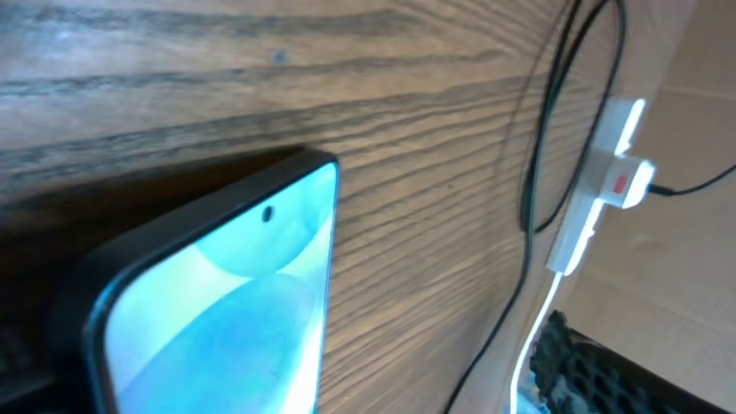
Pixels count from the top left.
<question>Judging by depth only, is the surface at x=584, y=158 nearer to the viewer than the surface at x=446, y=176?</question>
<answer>no</answer>
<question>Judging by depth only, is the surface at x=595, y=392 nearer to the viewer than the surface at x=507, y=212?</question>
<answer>yes</answer>
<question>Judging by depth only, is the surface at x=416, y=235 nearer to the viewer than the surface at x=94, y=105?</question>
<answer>no</answer>
